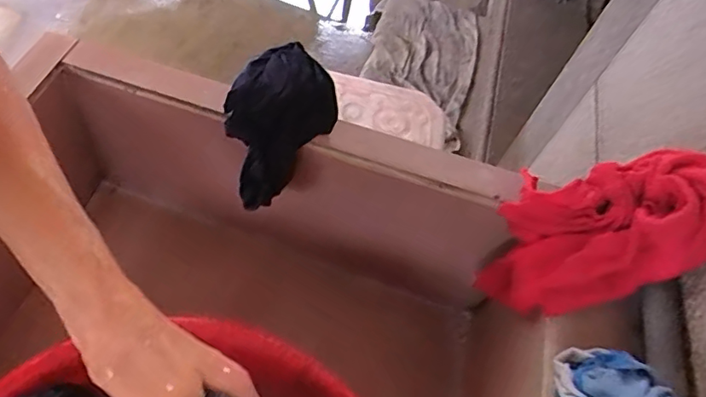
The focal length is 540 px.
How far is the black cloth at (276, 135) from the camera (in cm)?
46.0
